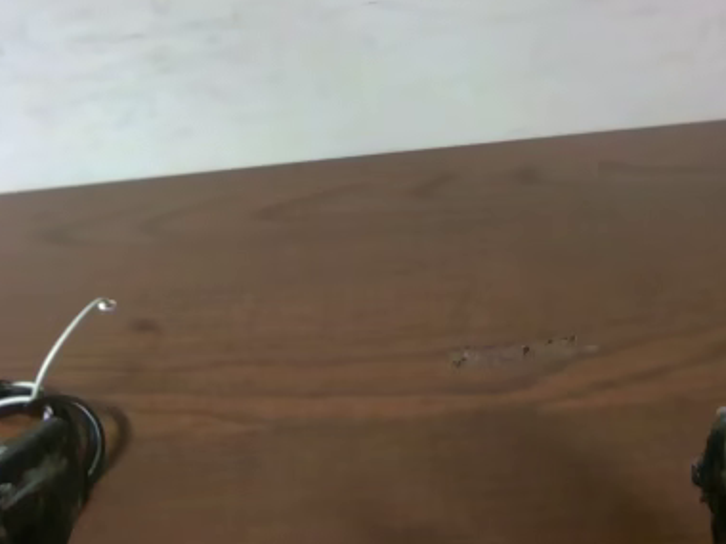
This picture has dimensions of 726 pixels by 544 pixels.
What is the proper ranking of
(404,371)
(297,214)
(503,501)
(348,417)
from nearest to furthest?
(503,501), (348,417), (404,371), (297,214)

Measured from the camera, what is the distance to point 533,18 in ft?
1.759

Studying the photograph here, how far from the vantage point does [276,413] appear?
339mm

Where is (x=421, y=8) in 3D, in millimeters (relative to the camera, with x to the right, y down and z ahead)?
(51, -231, 536)

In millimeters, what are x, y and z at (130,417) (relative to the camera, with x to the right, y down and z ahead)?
(-130, 81, 352)

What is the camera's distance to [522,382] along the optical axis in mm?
332

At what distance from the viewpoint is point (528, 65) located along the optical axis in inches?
21.97

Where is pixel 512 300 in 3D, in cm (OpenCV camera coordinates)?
(9.5, 1.8, 39.2)

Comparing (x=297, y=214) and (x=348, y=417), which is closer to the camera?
(x=348, y=417)

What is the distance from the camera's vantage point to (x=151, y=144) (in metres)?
0.618

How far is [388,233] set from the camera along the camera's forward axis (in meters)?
0.482

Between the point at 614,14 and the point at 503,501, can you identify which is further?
the point at 614,14

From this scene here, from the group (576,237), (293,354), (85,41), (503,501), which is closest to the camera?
(503,501)

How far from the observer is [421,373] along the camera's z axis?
1.144 ft

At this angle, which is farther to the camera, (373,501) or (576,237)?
(576,237)

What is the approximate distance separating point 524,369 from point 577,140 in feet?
1.045

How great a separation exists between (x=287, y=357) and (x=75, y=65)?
388 mm

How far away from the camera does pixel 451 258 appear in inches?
17.37

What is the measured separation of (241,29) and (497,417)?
41.6cm

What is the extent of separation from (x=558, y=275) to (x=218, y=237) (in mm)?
271

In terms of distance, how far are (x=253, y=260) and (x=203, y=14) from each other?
0.239 metres

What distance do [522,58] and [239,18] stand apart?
0.842ft

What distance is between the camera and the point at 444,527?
0.879ft
